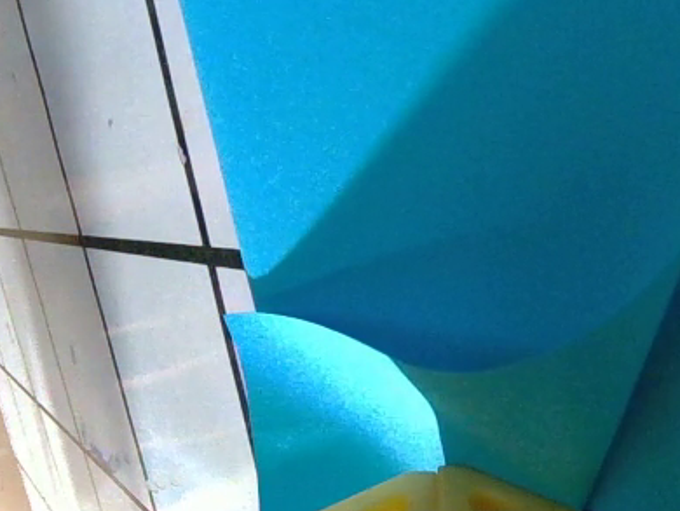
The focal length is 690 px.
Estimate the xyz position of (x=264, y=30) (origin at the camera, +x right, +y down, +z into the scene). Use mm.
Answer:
(-11, -33, 102)

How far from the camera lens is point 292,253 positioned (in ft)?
0.366

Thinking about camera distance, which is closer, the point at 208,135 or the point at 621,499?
the point at 621,499

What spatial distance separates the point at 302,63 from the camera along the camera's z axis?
0.096 meters

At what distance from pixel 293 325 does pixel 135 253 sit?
0.087 metres

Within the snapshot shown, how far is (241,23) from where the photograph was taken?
107mm

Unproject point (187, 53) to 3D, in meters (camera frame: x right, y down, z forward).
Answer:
(-0.027, -0.036, 0.127)

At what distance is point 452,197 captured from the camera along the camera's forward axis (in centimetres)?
7.8

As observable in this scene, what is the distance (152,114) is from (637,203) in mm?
115

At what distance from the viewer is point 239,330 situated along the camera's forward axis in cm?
12.6

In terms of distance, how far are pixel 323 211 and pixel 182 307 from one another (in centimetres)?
7.7

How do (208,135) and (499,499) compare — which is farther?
(208,135)

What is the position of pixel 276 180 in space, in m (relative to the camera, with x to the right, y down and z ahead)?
(-0.010, -0.012, 0.109)

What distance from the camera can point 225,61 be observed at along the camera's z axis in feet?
0.373

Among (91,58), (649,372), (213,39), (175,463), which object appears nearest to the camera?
(649,372)

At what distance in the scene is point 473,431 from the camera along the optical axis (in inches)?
3.31

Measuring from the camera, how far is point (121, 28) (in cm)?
15.2

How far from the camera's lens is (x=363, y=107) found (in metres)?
0.087

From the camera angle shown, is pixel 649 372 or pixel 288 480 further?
pixel 288 480

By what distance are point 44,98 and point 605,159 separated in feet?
0.656

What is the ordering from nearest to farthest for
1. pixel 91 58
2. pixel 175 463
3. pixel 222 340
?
1. pixel 222 340
2. pixel 91 58
3. pixel 175 463

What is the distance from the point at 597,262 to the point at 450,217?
20 millimetres

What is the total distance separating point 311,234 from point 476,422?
39mm
